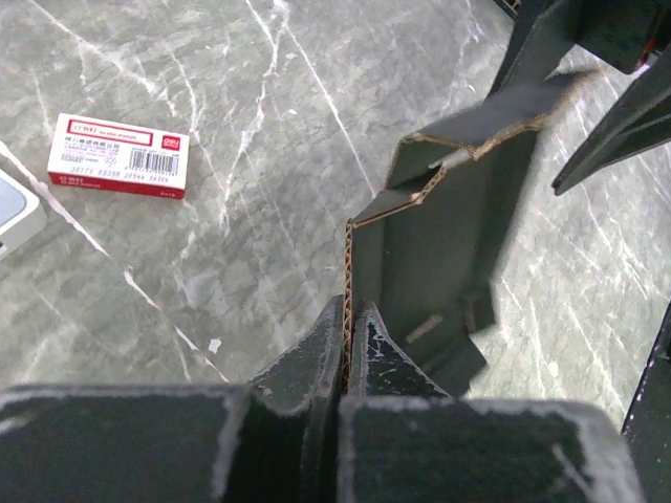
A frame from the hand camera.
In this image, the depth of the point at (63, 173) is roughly 25 centimeters.
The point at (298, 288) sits 29 centimeters from the camera.
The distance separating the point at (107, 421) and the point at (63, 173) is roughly 26 centimeters.
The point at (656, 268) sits 42 centimeters from the camera.
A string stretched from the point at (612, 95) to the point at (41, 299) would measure 59 centimeters.
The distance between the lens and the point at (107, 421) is 3 centimeters.
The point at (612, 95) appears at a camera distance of 51 centimeters.
